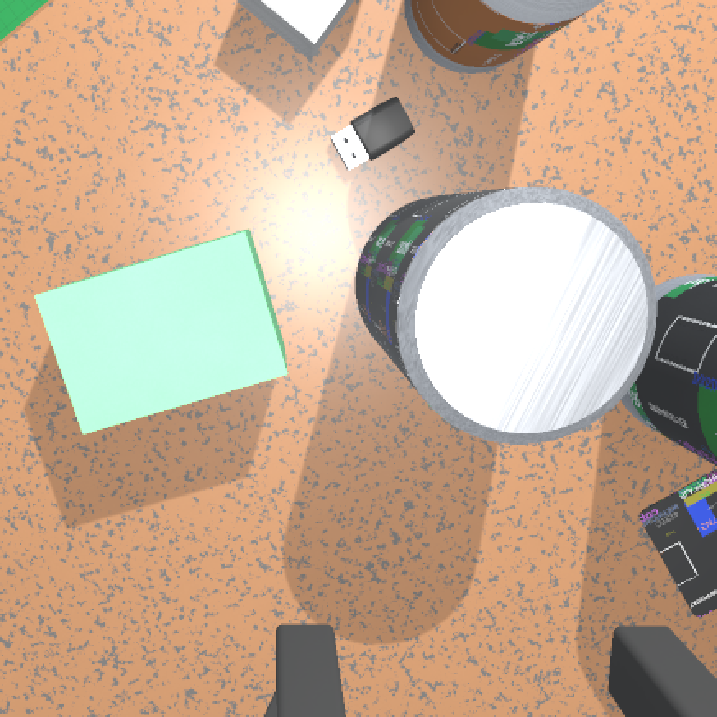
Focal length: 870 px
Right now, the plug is 21 centimeters from the gripper tips.
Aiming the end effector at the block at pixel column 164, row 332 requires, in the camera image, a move up.
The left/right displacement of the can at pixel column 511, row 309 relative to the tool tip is 2 centimeters to the right.
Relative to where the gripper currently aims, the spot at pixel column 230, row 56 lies 5 centimeters to the left and 13 centimeters up.
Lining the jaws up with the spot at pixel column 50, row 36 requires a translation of 12 centimeters to the left and 14 centimeters up.
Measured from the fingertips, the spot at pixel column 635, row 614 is 24 centimeters away.
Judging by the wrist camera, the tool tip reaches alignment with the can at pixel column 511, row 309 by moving up.
